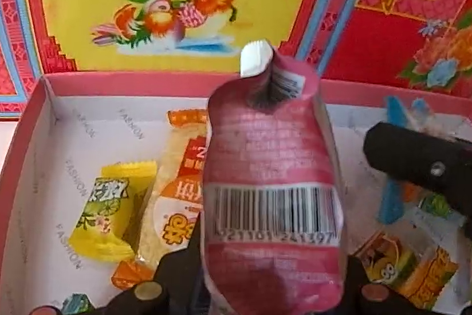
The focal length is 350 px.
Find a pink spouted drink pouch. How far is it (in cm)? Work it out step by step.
Location: (272, 202)
Edges: (201, 191), (343, 193)
Apparent size = √((343 - 201)² + (193 - 191)²) = 142 px
Physical size ≈ 3.4 cm
Distance from the camera = focal length · physical size / apparent size = 350 · 3.4 / 142 = 8.4 cm
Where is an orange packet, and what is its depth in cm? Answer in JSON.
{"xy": [173, 195], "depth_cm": 14.7}
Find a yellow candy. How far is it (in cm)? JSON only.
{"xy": [107, 213], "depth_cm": 13.5}
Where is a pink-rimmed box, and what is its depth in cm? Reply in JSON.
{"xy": [2, 202], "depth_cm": 11.6}
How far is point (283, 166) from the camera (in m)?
0.083
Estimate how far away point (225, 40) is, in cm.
17.2
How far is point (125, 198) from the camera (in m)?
0.141
